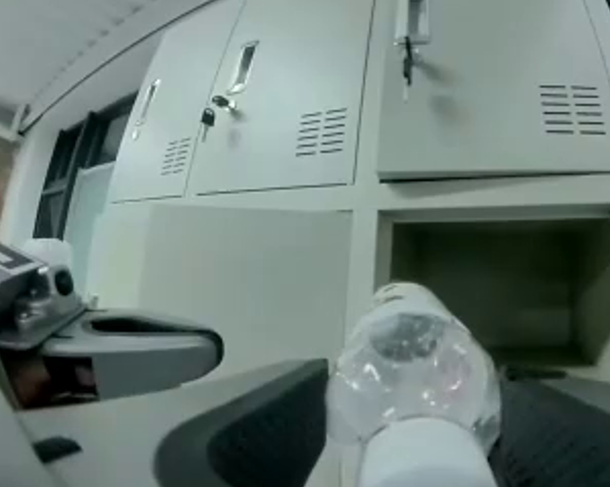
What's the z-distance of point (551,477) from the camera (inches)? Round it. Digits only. 2
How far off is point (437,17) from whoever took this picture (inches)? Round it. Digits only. 11
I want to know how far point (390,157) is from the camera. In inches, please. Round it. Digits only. 11
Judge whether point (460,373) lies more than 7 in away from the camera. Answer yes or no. no
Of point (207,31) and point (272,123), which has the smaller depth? point (272,123)
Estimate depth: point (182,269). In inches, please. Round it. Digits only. 15
